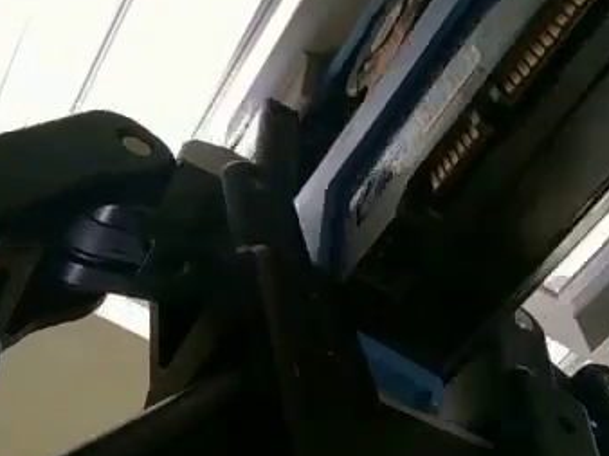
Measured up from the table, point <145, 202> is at 13.4 cm.
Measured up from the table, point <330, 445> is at 17.7 cm.
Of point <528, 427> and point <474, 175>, point <528, 427> is higher.
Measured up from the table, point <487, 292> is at 13.5 cm.
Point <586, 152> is 13.3 cm above the table.
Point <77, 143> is 13.6 cm above the table.
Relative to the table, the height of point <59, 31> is 0.0 cm.
